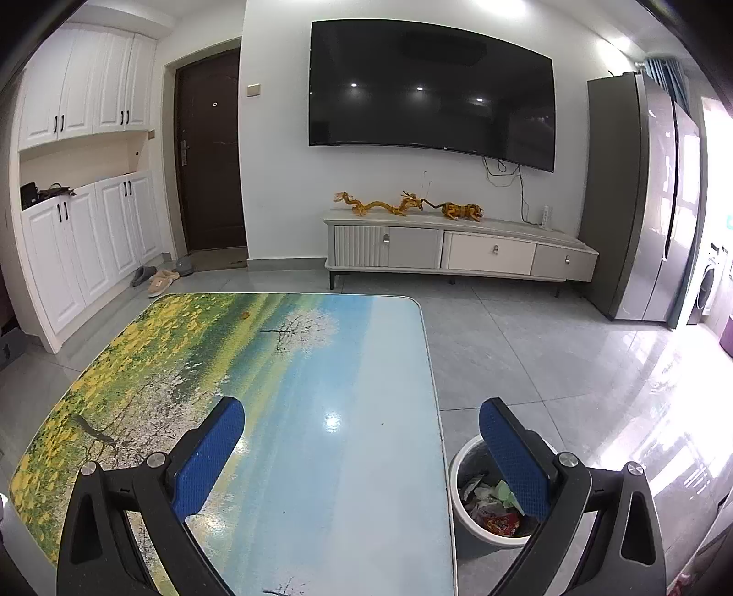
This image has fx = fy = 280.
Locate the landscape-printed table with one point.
[320, 366]
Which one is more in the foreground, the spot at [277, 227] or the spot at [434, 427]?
the spot at [434, 427]
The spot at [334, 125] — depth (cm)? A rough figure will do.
133 cm
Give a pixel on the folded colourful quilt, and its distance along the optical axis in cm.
I can't tell, because I don't see any folded colourful quilt.
